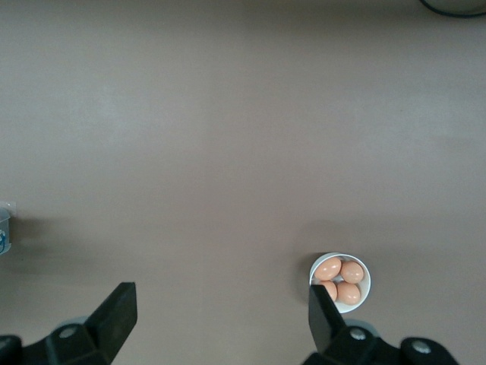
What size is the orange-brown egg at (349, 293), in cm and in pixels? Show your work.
True size ~ 4.2 cm
Endpoints: (337, 293), (359, 293)
Size in the image = 359 - 337 = 22 px
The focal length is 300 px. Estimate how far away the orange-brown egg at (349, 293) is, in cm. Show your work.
Depth = focal length * true size / size in the image = 300 * 4.2 / 22 = 57.3 cm
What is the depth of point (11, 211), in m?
0.58
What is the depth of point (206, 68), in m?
0.56
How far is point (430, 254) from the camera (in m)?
0.61
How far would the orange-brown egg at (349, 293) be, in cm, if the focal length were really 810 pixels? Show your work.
Depth = focal length * true size / size in the image = 810 * 4.2 / 22 = 154.6 cm
